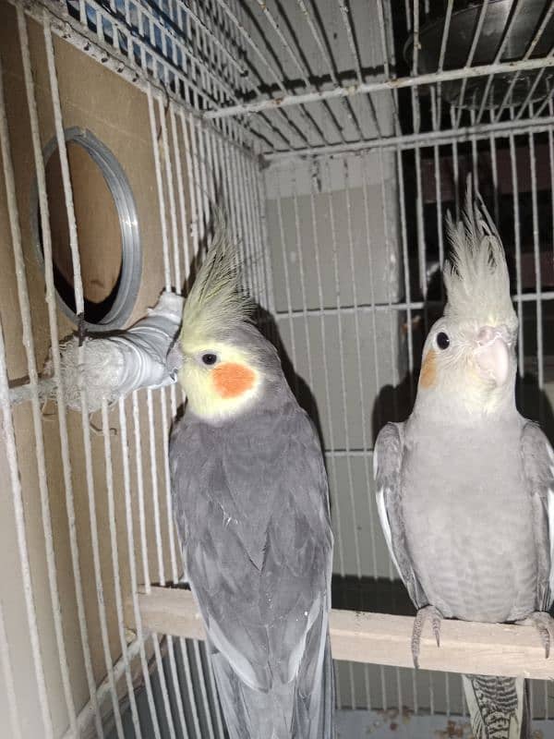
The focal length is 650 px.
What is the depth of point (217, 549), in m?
0.225
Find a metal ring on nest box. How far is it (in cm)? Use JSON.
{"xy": [121, 222], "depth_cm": 25.3}
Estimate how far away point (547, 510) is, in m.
0.252
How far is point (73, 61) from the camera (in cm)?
22.0
